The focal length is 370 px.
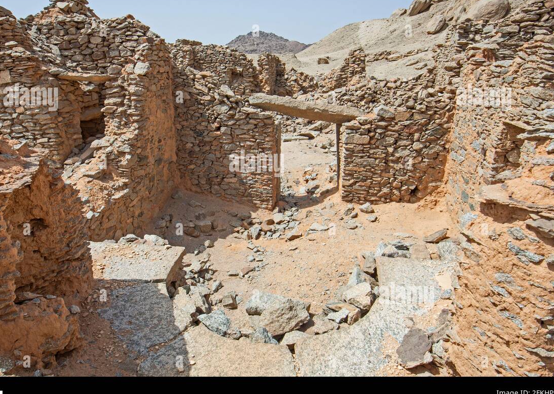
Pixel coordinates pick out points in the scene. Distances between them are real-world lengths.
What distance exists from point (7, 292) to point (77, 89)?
6.01m

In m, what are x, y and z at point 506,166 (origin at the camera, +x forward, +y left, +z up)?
(5.92, -3.58, 0.48)

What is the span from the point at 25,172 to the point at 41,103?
199 inches

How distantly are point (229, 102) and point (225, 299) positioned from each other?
4.84 m

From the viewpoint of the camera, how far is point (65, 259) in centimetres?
430

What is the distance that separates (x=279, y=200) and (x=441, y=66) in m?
6.01

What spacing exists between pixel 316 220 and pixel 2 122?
7.14 metres

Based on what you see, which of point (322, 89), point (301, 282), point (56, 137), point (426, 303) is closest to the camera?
point (426, 303)

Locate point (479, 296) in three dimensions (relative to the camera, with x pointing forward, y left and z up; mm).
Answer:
(3338, -1767, -868)

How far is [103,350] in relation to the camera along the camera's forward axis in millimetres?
3915

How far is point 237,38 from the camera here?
159ft

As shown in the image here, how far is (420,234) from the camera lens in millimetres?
7651

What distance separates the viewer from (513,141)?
5.75 metres

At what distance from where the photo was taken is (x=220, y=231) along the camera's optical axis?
8.42 metres

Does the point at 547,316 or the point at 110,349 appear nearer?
the point at 547,316

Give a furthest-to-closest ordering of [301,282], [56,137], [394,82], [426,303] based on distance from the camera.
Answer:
[394,82], [56,137], [301,282], [426,303]

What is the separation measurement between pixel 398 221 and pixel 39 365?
279 inches

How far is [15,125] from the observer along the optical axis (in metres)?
7.36

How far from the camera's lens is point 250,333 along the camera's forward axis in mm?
4653

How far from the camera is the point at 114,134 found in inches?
291

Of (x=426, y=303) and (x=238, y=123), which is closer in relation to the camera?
(x=426, y=303)

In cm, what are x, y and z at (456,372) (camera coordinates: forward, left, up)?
(365, -170, -168)

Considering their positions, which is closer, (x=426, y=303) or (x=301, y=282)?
(x=426, y=303)
